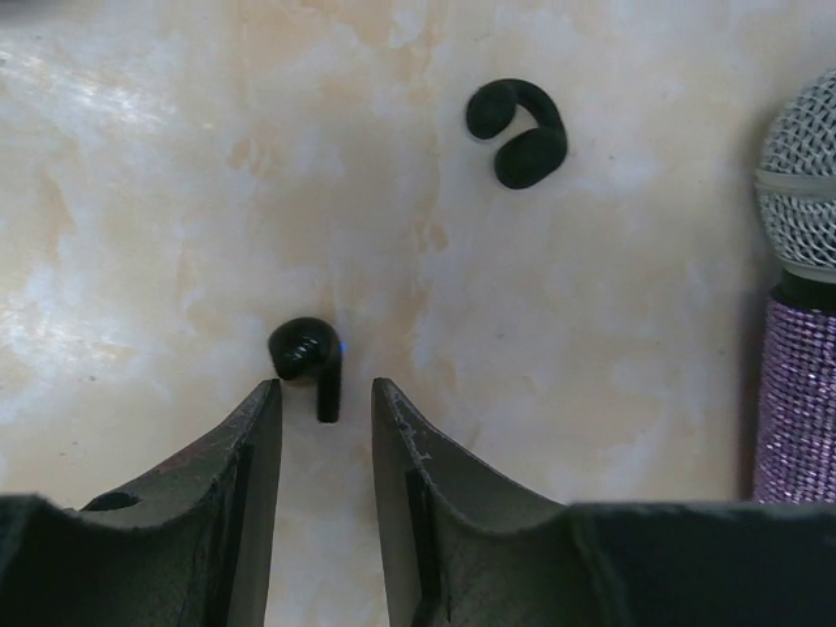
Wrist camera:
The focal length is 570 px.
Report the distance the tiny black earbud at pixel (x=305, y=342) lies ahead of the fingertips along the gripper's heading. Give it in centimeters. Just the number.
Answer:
0.8
